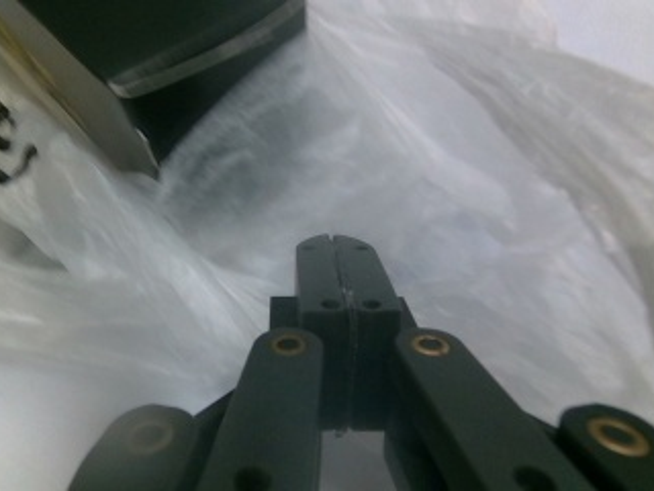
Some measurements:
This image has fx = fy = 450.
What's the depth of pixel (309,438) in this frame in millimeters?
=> About 52 mm.
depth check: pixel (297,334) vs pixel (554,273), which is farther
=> The farther one is pixel (554,273).
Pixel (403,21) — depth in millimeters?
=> I'd estimate 186 mm.
